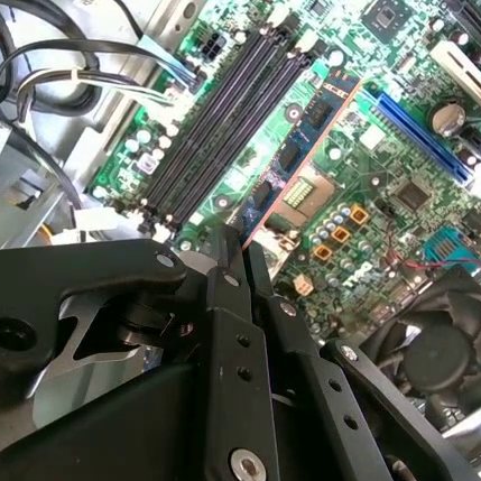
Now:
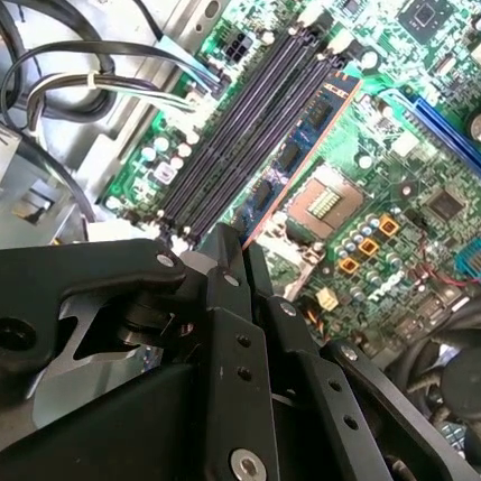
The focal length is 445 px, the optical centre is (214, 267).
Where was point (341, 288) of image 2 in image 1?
[316, 275]
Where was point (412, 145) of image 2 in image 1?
[378, 138]
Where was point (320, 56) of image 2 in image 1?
[289, 55]
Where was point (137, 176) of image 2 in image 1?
[122, 167]
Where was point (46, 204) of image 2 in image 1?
[37, 193]
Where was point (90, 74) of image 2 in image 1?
[73, 69]
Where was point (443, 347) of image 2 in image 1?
[409, 328]
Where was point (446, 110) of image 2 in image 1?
[409, 105]
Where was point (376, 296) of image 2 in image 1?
[350, 282]
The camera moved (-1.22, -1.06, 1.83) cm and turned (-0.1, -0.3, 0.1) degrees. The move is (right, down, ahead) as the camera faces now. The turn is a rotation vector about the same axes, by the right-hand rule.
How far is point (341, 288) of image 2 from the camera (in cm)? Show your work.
Same point in image 1: (316, 275)
Lens distortion: small
With the camera's turn undone = (316, 275) rotated by (0.1, 0.3, -0.1) degrees = (318, 274)
Shift in x = 318 − 341 = -23 px
Pixels from centre = 318 − 214 = 104 px
Depth = (focal length × move right − pixels from centre × move ahead) / shift = (445 × (-1.22) − 104 × 1.83) / (-23) = (-542.9 − 190.32) / (-23) = -733.22 / (-23) = 31.9 cm
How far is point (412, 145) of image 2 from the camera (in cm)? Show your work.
Same point in image 1: (378, 138)
Lens distortion: small
With the camera's turn undone = (378, 138) rotated by (0.1, 0.3, -0.1) degrees = (381, 137)
Shift in x = 381 − 412 = -31 px
Pixels from centre = 381 − 214 = 167 px
Depth = (focal length × move right − pixels from centre × move ahead) / shift = (445 × (-1.22) − 167 × 1.83) / (-31) = (-542.9 − 305.61) / (-31) = -848.51 / (-31) = 27.4 cm
